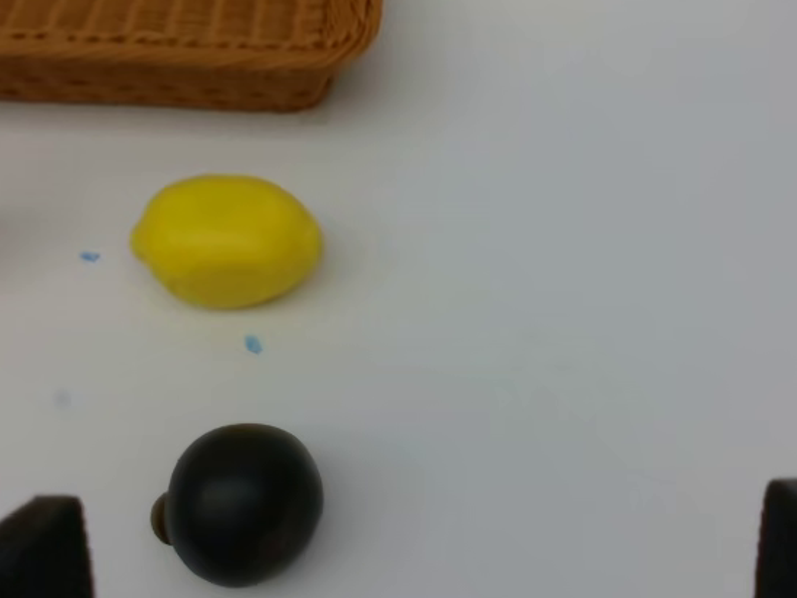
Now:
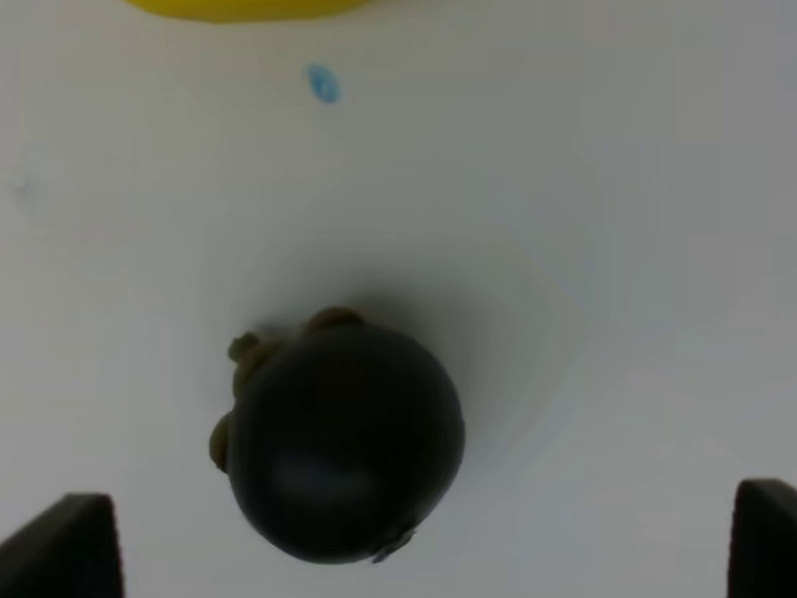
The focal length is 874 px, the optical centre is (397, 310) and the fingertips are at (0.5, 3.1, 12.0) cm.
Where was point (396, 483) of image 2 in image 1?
[274, 499]
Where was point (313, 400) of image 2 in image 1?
[224, 450]
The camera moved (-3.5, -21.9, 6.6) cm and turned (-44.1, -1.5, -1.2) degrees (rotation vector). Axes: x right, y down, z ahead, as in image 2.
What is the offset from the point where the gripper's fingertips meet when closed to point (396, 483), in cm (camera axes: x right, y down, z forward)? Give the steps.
Match in image 1: (274, 499)
Lens distortion: small
Corrected for the turn = (274, 499) rotated by (44.1, 1.5, 1.2) degrees = (285, -236)
Shift in y = -236 - 483 = -719 px
Pixels from centre = -236 - 310 = -546 px
Depth = (focal length × move down - pixels from centre × move ahead) / shift = (874 × (-21.9) - (-546) × 6.6) / (-719) = (-19140.6 - (-3603.6)) / (-719) = -15537 / (-719) = 21.6 cm
Right of the camera = (x - centre x) × depth / focal length = (396 - 397) × 21.6 / 874 = 0.0 cm
Down from the camera = (y - centre y) × depth / focal length = (483 - 310) × 21.6 / 874 = 4.3 cm
Offset = (right, down, depth) - fingertips = (0.0, 4.3, 21.6) - (0.5, 3.1, 12.0) = (-0.5, 1.2, 9.6) cm
Between the fingers? no
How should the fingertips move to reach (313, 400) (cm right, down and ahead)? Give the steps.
Match in image 1: (224, 450)
Lens distortion: small
Corrected for the turn = (224, 450) rotated by (44.1, 1.5, 1.2) degrees = (221, -305)
Shift in y = -305 - 400 = -705 px
Pixels from centre = -305 - 310 = -615 px
Depth = (focal length × move down - pixels from centre × move ahead) / shift = (874 × (-21.9) - (-615) × 6.6) / (-705) = (-19140.6 - (-4059)) / (-705) = -15081.6 / (-705) = 21.4 cm
Right of the camera = (x - centre x) × depth / focal length = (313 - 397) × 21.4 / 874 = -2.1 cm
Down from the camera = (y - centre y) × depth / focal length = (400 - 310) × 21.4 / 874 = 2.2 cm
Offset = (right, down, depth) - fingertips = (-2.1, 2.2, 21.4) - (0.5, 3.1, 12.0) = (-2.6, -0.9, 9.4) cm
Between the fingers? no
